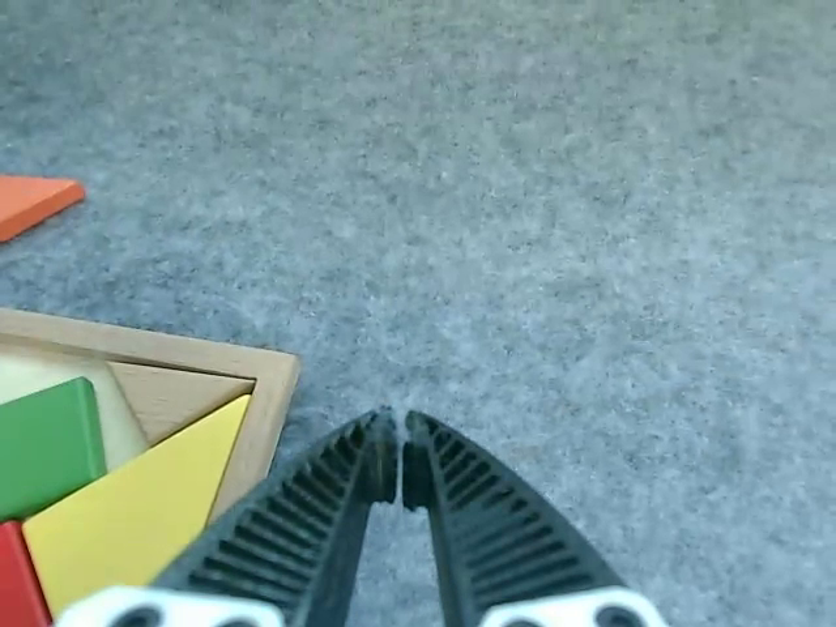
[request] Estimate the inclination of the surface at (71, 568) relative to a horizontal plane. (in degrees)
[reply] 1
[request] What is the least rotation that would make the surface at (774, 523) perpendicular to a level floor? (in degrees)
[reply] 90
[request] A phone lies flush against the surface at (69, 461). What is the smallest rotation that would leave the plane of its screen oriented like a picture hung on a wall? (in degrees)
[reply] 88
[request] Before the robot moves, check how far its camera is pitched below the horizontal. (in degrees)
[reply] 60
